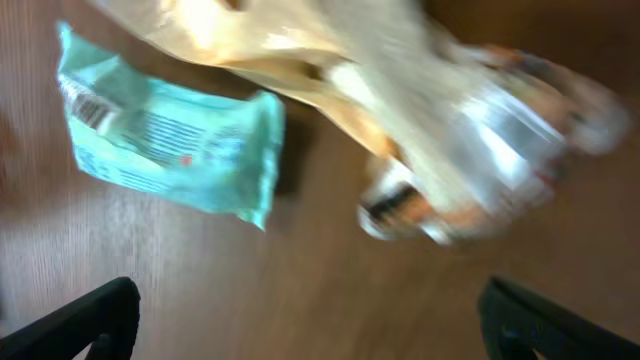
from the fingertips, is the teal packet located at (183,144) under 260 millimetres away
(Y/N)
Y.

